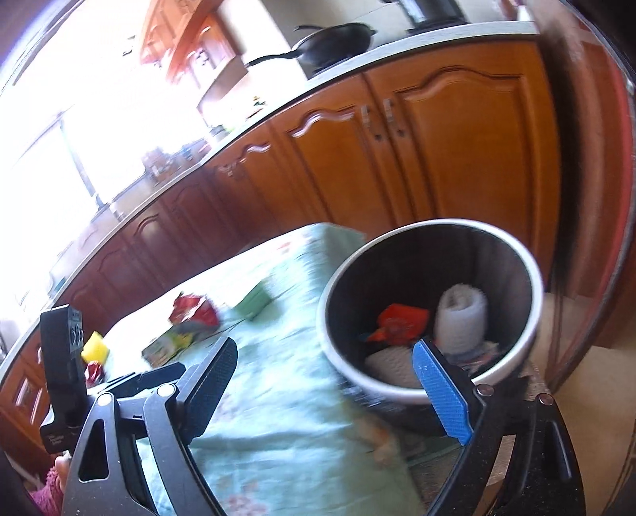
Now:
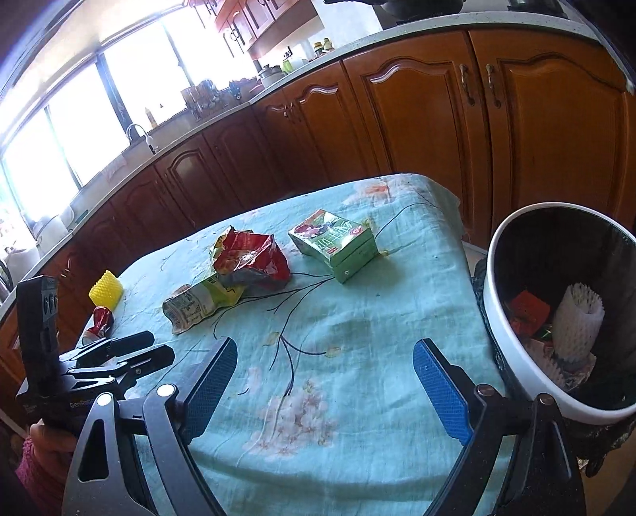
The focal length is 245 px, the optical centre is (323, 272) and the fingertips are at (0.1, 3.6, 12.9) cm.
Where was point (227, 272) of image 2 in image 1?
[179, 324]
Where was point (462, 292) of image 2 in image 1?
[314, 316]
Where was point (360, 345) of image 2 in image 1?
[254, 359]
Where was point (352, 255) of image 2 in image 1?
[250, 303]
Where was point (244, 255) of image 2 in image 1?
[187, 312]
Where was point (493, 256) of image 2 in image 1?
[334, 285]
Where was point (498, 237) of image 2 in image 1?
[345, 269]
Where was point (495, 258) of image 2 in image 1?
[338, 286]
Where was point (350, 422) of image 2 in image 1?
[244, 404]
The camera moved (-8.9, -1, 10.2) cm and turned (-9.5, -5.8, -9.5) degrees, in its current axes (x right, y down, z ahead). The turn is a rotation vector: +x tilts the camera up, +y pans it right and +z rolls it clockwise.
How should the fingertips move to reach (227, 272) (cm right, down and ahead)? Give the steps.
In image 1: (179, 324)
Lens distortion: too large to triangulate
Depth ≈ 21.7 cm
Right of the camera ≈ -8.9 cm
Down from the camera ≈ 0.0 cm
From the fingertips = (right, down, depth) - fingertips = (-8.9, 0.0, 21.7) - (0.1, 3.6, 12.9) = (-9.0, -3.6, 8.8) cm
Between the fingers? no
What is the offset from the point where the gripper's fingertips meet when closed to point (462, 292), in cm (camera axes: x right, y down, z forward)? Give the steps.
In image 1: (314, 316)
Lens distortion: too large to triangulate
Depth ≈ 15.7 cm
Right of the camera ≈ 10.1 cm
Down from the camera ≈ 1.4 cm
From the fingertips = (right, down, depth) - fingertips = (10.1, 1.4, 15.7) - (0.1, 3.6, 12.9) = (10.0, -2.2, 2.8) cm
Between the fingers? no
